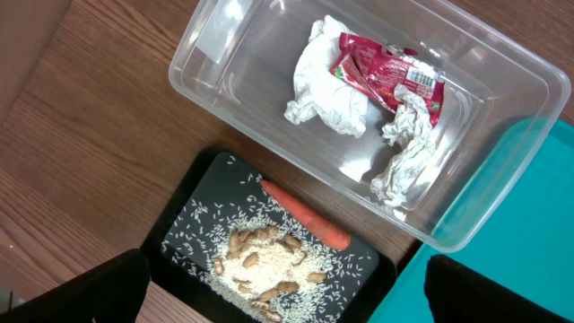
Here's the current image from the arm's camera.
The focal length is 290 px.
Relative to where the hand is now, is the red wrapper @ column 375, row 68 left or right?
Right
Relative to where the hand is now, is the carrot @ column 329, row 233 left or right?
Right
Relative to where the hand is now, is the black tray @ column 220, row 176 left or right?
Left
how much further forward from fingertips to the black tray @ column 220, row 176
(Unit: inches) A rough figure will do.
10 inches
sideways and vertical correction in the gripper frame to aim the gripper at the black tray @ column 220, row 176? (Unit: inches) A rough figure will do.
Left by 3 inches and down by 4 inches
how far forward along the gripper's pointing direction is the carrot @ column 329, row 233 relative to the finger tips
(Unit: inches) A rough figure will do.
8 inches
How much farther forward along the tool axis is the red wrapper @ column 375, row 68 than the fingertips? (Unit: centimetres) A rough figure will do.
25 centimetres
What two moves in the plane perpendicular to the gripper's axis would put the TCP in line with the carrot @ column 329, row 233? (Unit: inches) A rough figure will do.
Right by 2 inches and down by 6 inches
